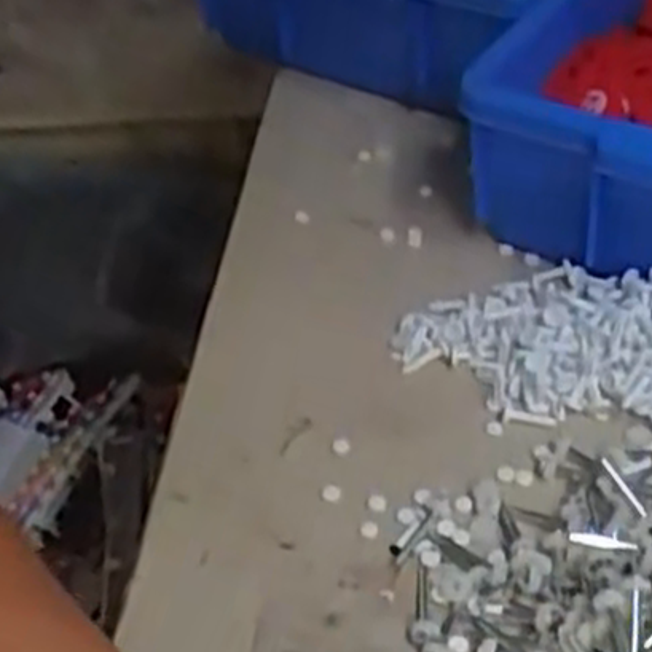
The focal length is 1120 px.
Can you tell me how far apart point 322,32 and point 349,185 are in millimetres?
105

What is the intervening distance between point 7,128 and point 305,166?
0.674 m

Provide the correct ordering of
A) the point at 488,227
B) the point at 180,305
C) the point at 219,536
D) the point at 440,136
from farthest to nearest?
the point at 180,305
the point at 440,136
the point at 488,227
the point at 219,536

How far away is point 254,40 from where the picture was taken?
2.197 ft

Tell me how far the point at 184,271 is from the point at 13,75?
432mm

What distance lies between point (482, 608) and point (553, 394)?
0.108 m

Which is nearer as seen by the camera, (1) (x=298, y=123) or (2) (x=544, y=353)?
(2) (x=544, y=353)

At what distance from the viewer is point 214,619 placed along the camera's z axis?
42.9cm

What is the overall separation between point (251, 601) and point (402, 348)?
140 millimetres

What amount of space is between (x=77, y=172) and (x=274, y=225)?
60.0 cm

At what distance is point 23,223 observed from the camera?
114.4 cm

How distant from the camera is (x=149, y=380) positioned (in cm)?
120.0

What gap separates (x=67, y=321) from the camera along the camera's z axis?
118.1 cm

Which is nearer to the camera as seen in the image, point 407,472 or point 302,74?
point 407,472

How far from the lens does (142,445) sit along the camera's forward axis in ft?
3.880

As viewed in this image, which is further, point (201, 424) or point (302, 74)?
point (302, 74)

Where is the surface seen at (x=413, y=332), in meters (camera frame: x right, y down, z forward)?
(0.041, 0.003, 0.516)

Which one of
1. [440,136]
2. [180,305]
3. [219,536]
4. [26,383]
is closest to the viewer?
[219,536]

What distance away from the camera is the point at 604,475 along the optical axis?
0.445 meters

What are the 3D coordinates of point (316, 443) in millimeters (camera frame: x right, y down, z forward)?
(-3, 50, 481)

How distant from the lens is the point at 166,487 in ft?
1.548

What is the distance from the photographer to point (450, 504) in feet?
1.473

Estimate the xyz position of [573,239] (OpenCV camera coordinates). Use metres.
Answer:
(0.118, -0.041, 0.525)
